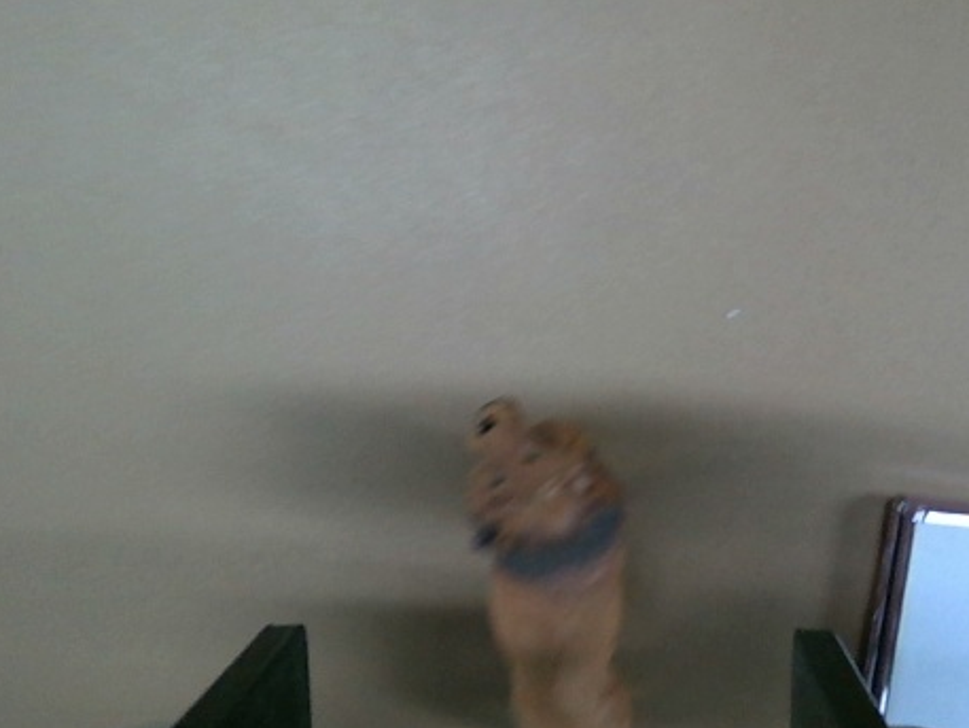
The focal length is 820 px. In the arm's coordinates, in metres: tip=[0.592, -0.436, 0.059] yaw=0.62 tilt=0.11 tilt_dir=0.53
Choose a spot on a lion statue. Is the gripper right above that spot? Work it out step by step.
Lion statue: pixel (545, 593)
Going straight down, the gripper lands at: (548, 601)
Offset right in the picture ~ 0.000 m
Offset up in the picture ~ 0.003 m
Picture right, in the arm's axes = (cos(yaw), sin(yaw)) = (cos(0.62), sin(0.62)) = (0.814, 0.581)
Picture up, in the arm's axes = (-sin(yaw), cos(yaw)) = (-0.581, 0.814)
Move = offset right * picture right + offset up * picture up = 0.000 * (0.814, 0.581) + 0.003 * (-0.581, 0.814) = (-0.002, 0.002) m
Goal = tip + move = (0.592, -0.436) + (-0.002, 0.002) = (0.590, -0.434) m
Length of the move = sqrt((-0.002)**2 + 0.002**2) = 0.003 m
Lined up (within 0.02 m)? 0.003 < 0.02, so yes
